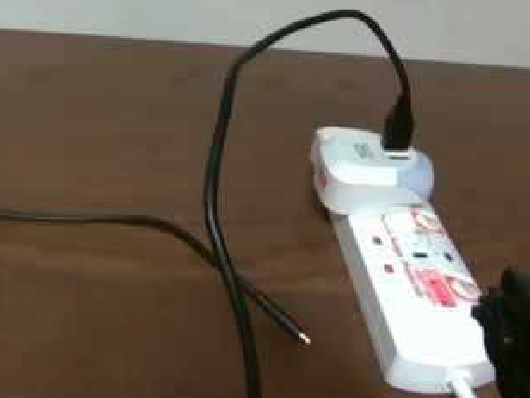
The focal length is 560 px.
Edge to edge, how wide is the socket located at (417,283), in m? I'd say 0.061 m.
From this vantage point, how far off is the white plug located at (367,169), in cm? 33.3 cm from the camera.
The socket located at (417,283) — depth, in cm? Looks like 29.3 cm.
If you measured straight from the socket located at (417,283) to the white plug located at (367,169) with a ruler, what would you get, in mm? 71 mm or so.
